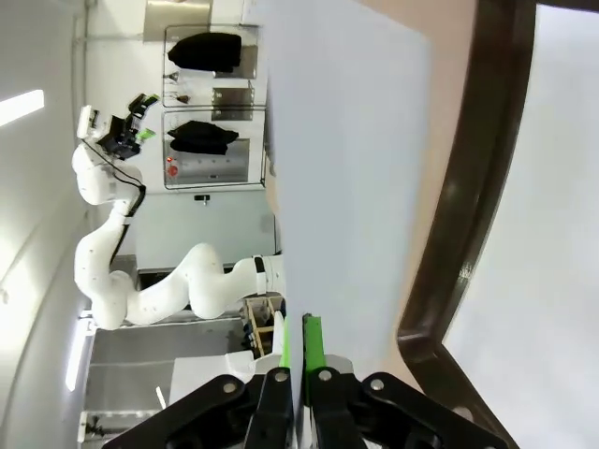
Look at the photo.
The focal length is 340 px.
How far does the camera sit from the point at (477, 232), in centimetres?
about 24.5cm
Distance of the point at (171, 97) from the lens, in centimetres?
about 376.4cm
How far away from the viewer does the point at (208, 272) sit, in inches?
about 37.1in
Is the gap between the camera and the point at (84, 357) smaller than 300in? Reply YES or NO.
YES
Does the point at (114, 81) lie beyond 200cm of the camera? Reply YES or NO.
YES
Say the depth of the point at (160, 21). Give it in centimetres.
about 330.4cm
